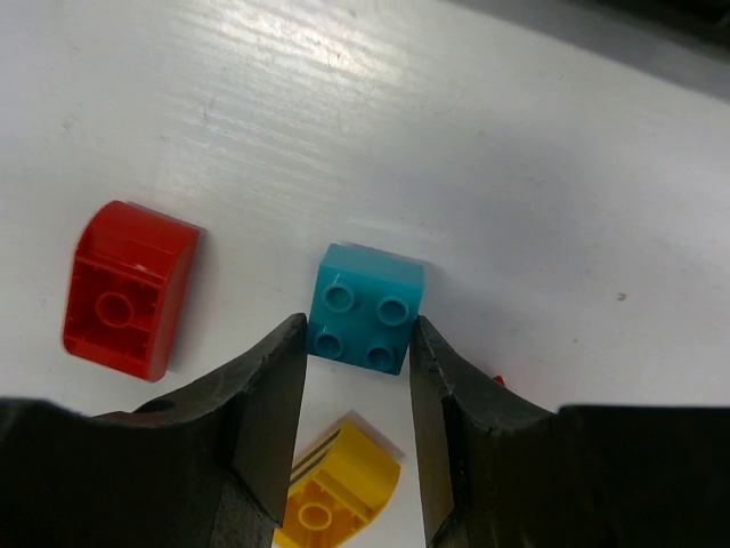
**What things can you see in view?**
I can see a teal toy brick, a red one, a yellow one, a small bit of something red, and my black gripper fingers on a pale surface.

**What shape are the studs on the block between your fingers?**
The studs are round, like short hollow cylinders.

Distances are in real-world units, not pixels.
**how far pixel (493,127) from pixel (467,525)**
119 mm

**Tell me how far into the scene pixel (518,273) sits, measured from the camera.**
160 mm

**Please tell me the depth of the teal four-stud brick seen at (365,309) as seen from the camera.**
138 mm

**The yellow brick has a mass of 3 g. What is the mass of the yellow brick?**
3 g

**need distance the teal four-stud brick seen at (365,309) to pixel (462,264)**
43 mm

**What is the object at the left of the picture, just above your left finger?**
A red toy building brick

